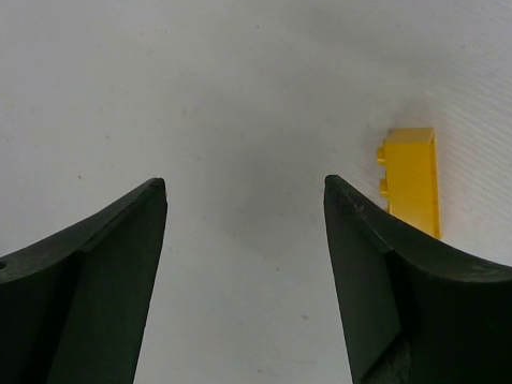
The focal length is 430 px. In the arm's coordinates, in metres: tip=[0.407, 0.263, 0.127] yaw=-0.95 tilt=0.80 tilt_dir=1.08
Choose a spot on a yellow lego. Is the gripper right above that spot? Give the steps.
Yellow lego: at (414, 181)
Spot straight below the gripper: (323, 137)
Error right in the image ≈ 0.051 m
Error up in the image ≈ -0.011 m
Image right, in the arm's axes = (cos(yaw), sin(yaw)) = (cos(-0.95), sin(-0.95)) = (0.582, -0.813)
Image up, in the arm's axes = (-sin(yaw), cos(yaw)) = (0.813, 0.582)
Move = error right * image right + error up * image up = 0.051 * (0.582, -0.813) + (-0.011) * (0.813, 0.582) = (0.021, -0.048) m
Goal = tip + move = (0.407, 0.263) + (0.021, -0.048) = (0.428, 0.215) m
Distance to move = sqrt(0.021^2 + (-0.048)^2) = 0.052 m
Lined up (within 0.02 m)? 0.052 >= 0.02, so no
